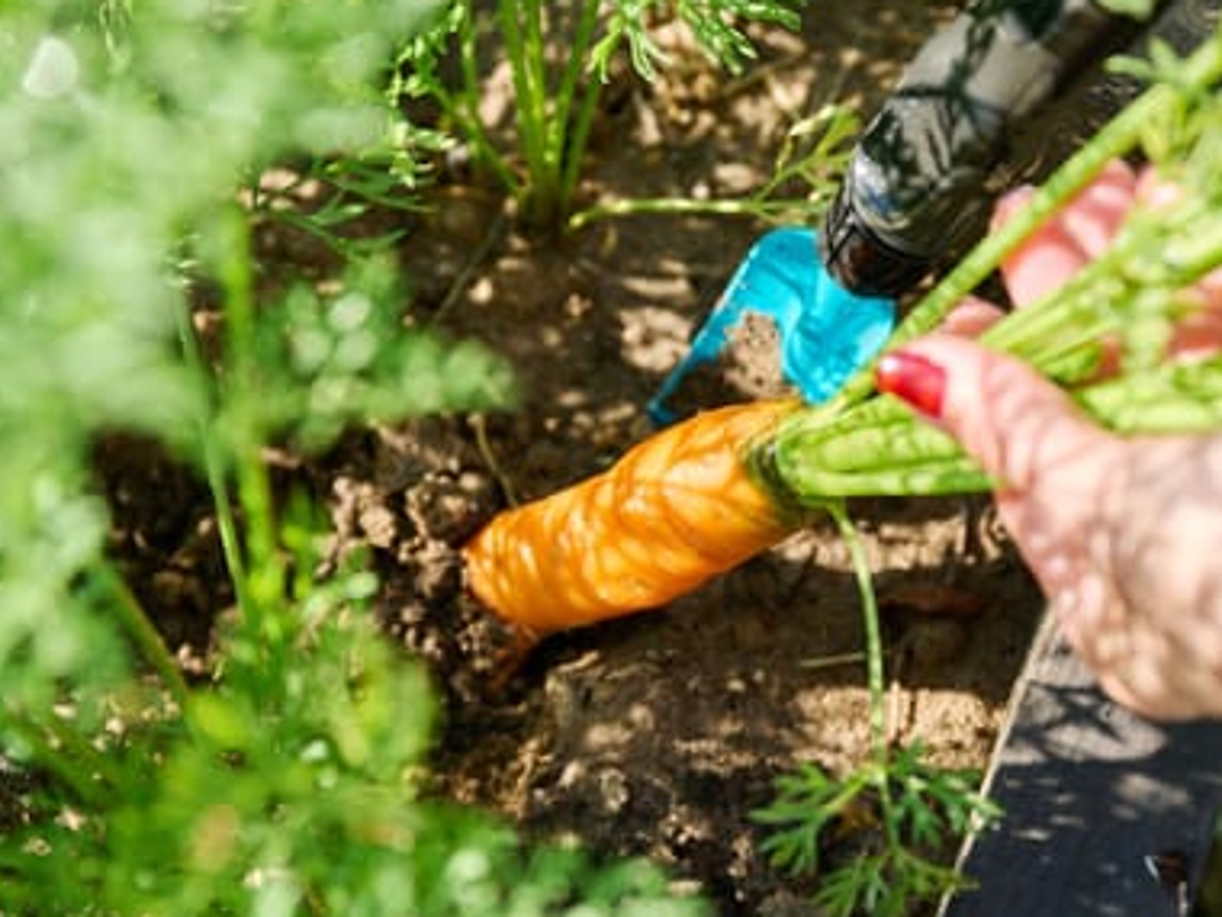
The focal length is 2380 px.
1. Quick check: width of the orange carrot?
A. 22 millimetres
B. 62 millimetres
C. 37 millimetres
C
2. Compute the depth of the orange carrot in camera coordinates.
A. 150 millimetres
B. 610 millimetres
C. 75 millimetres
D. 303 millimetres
B
